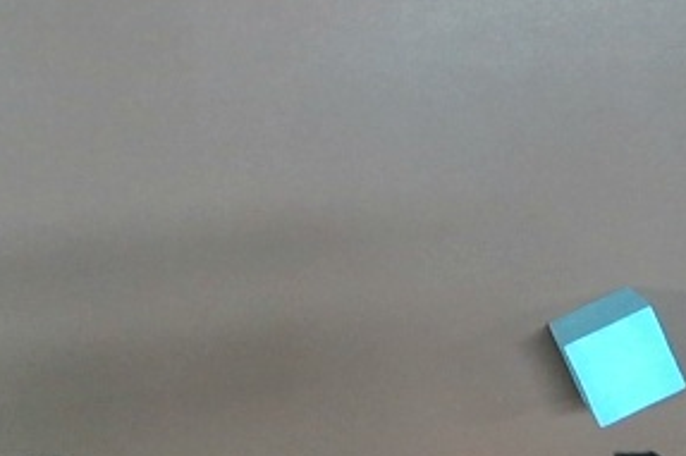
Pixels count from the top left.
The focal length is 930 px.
Cutting the print down the middle and keeping only the right piece, would you still have most of the cyan cube @ (615, 342)? yes
Suppose the cyan cube @ (615, 342) gets flicked horizontally so it crosses the whole picture before leaving. Does it go left or right? left
